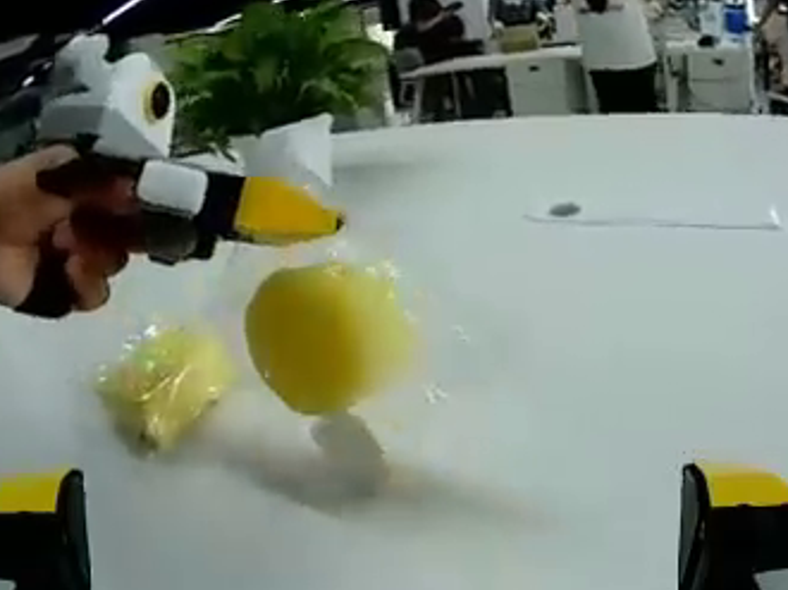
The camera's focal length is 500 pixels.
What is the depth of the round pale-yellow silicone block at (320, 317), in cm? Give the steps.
Real span ≈ 6.9 cm
Edge pixels: (299, 269), (358, 400)
Span in pixels = √((358 - 299)² + (400 - 269)²) = 144 px
Depth = focal length × real span / span in pixels = 500 × 6.9 / 144 = 24.0 cm
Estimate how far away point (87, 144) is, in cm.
22.2
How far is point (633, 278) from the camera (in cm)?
39.2
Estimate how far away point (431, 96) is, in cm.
394.2
